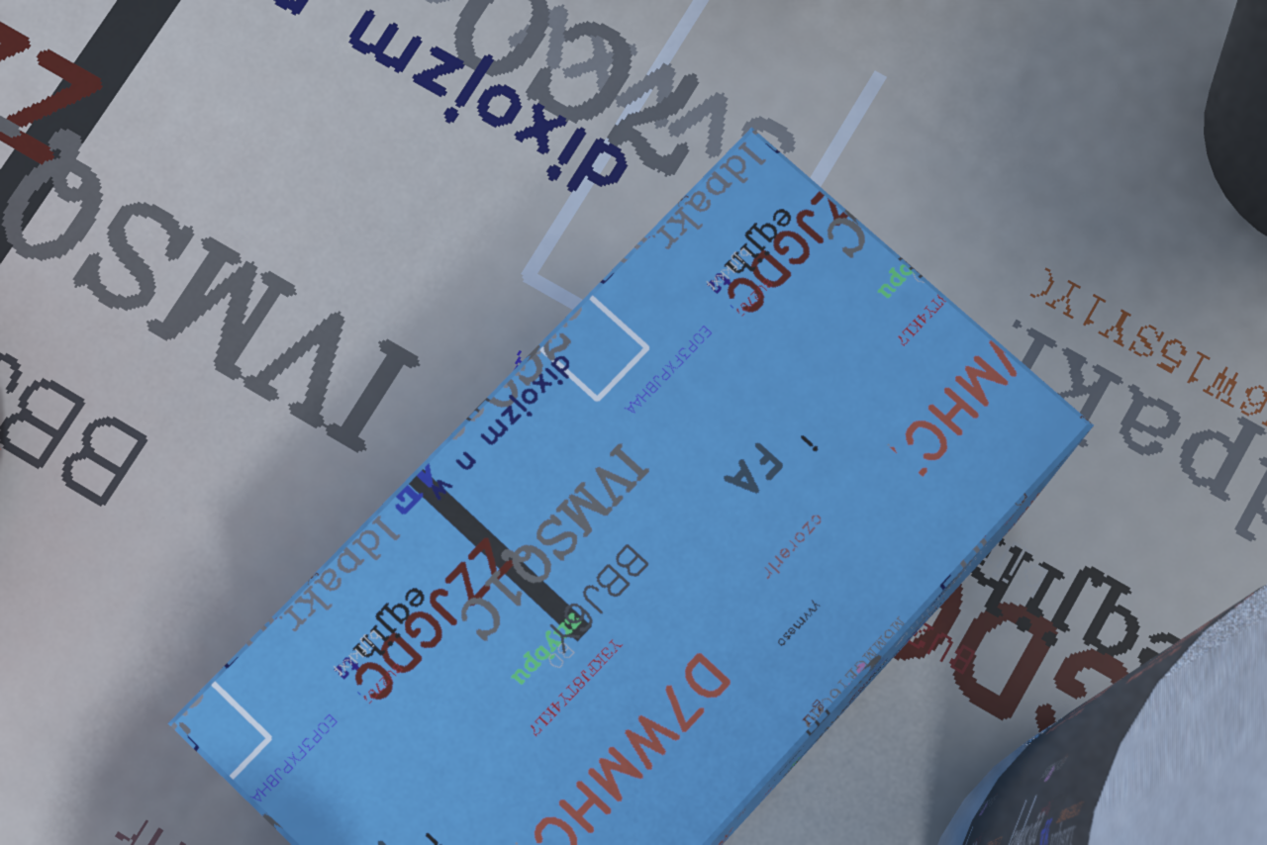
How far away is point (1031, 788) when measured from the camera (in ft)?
1.003

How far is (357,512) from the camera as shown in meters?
0.413

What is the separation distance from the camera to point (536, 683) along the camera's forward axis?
330 mm

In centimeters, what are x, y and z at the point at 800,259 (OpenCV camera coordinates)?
(2.4, -2.4, 34.4)

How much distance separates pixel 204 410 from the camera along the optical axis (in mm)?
418

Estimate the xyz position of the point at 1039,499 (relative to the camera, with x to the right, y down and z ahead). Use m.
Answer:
(0.071, 0.013, 0.413)

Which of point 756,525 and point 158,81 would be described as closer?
point 756,525

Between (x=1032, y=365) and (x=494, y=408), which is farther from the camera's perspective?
(x=1032, y=365)

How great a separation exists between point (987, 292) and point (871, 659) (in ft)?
0.367

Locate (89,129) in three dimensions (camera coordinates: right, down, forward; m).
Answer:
(-0.099, -0.054, 0.430)

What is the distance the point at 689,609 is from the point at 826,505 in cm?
2.5

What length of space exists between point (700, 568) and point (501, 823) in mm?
45

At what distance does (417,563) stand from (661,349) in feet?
0.153

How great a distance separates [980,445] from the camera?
1.106ft

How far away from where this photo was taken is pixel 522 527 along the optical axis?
0.335m

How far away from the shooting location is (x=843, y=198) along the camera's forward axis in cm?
42.6

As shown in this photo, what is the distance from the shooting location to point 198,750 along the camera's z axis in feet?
1.076

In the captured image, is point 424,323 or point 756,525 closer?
point 756,525

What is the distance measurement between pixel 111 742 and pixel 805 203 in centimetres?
15.5

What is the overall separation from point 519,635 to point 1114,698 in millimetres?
87

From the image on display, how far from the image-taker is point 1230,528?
1.351ft
